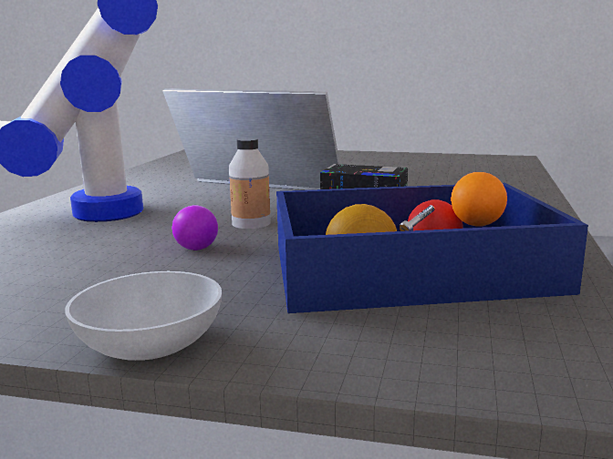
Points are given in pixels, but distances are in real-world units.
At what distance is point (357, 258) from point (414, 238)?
58 millimetres

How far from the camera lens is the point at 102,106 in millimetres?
853

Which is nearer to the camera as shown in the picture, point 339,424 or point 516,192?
point 339,424

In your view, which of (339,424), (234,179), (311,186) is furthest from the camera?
(311,186)

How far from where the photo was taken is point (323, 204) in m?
0.74

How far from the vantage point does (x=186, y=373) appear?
18.25 inches

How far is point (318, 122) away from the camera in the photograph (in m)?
0.96

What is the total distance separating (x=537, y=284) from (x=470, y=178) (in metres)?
0.14

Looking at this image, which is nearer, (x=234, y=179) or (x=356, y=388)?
(x=356, y=388)

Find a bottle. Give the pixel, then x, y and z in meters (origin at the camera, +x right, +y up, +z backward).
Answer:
(249, 186), at (-0.079, 0.061, -0.824)

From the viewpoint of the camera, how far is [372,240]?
551 mm

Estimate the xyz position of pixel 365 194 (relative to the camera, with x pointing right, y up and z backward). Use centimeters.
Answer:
(7.5, 4.4, -73.7)

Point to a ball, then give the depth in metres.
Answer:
(194, 228), 0.723 metres

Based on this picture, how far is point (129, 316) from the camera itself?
543 millimetres

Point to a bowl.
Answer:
(144, 311)

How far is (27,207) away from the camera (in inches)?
38.87

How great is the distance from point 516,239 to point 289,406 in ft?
0.93

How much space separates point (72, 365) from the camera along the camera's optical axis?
482 millimetres

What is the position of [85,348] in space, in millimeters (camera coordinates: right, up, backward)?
(-188, -101, -509)

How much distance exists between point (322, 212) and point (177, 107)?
1.454 feet

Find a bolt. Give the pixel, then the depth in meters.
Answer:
(417, 219), 0.635 meters
